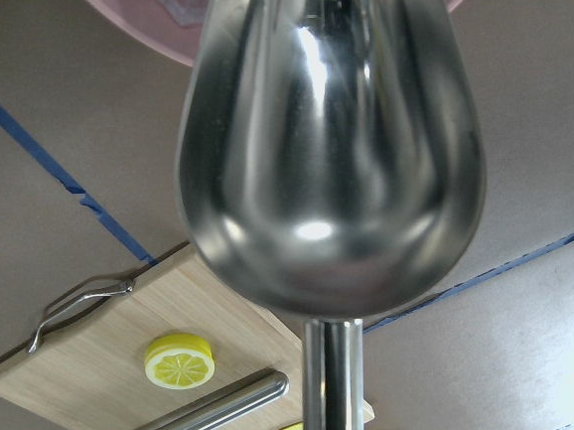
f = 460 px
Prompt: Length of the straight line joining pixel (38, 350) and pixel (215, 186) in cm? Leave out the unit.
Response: 37

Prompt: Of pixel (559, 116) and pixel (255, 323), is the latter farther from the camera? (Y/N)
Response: Y

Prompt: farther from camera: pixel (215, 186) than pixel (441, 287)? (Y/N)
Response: N

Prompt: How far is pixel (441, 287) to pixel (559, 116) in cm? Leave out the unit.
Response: 18

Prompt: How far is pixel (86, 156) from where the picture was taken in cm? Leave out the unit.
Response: 31

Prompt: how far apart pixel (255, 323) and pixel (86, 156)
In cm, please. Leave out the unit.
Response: 20

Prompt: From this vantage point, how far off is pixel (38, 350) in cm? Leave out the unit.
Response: 39

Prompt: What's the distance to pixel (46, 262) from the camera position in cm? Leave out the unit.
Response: 35

